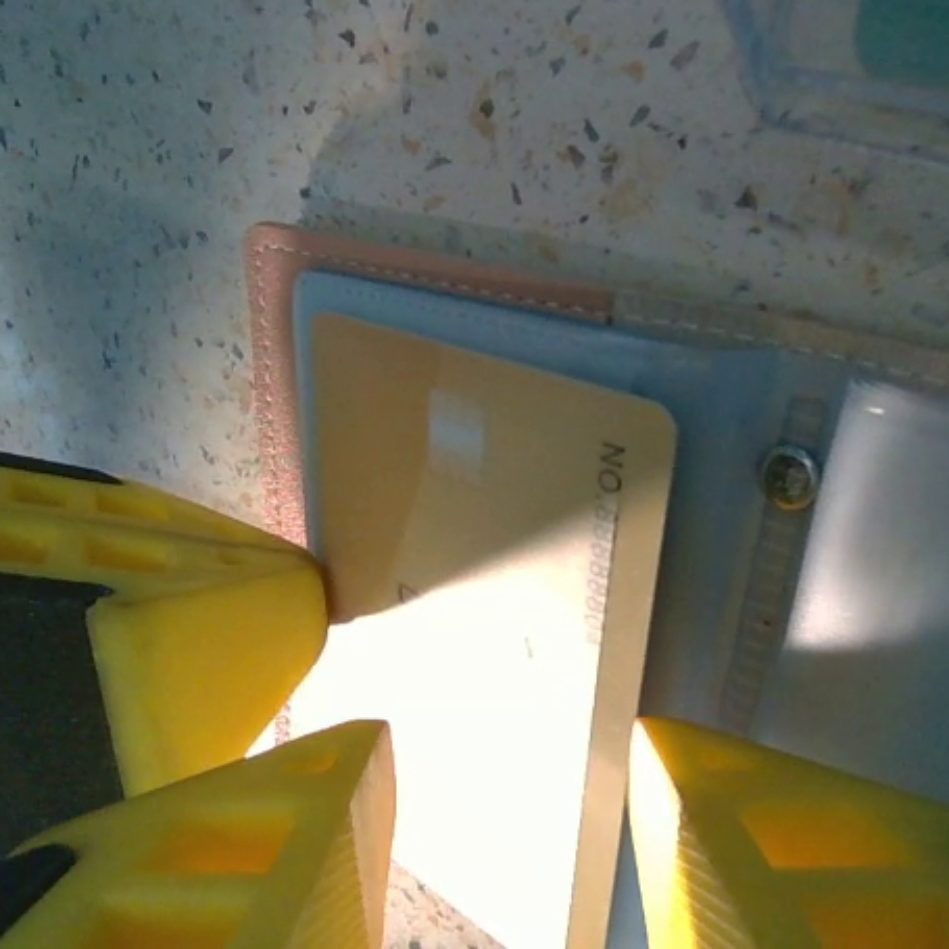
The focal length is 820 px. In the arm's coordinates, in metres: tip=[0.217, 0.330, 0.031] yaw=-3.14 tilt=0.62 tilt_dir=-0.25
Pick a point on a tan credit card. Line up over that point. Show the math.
Tan credit card: at (497, 530)
Going straight down, the gripper lands at: (564, 709)
Error right in the picture ≈ -0.010 m
Error up in the picture ≈ 0.022 m
Picture right, in the arm's axes = (cos(yaw), sin(yaw)) = (cos(-3.14), sin(-3.14)) = (-1.000, -0.002)
Picture up, in the arm's axes = (-sin(yaw), cos(yaw)) = (0.002, -1.000)
Move = error right × picture right + error up × picture up = -0.010 × (-1.000, -0.002) + 0.022 × (0.002, -1.000) = (0.010, -0.022) m
Goal = tip + move = (0.217, 0.330) + (0.010, -0.022) = (0.227, 0.308) m
Length of the move = √(0.010² + (-0.022)²) = 0.024 m
Lined up to begin with (within 0.02 m)? 0.024 ≥ 0.02, so no
